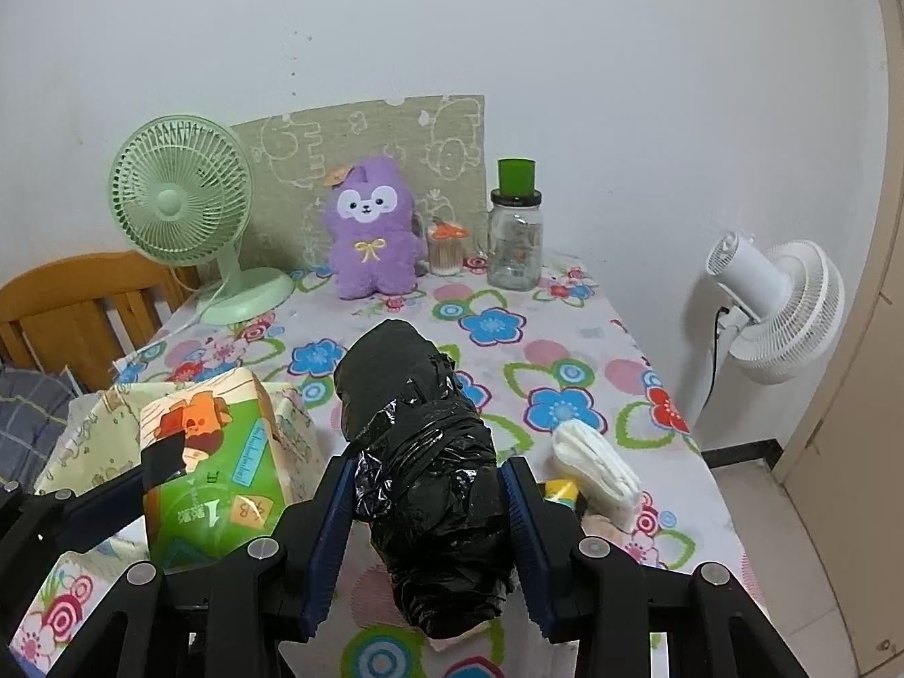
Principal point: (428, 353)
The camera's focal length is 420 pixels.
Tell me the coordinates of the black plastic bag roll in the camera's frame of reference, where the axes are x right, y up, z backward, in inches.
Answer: (0.0, -1.4, -4.1)
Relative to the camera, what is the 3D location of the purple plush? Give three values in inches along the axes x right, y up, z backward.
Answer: (-2.9, 6.2, -22.9)
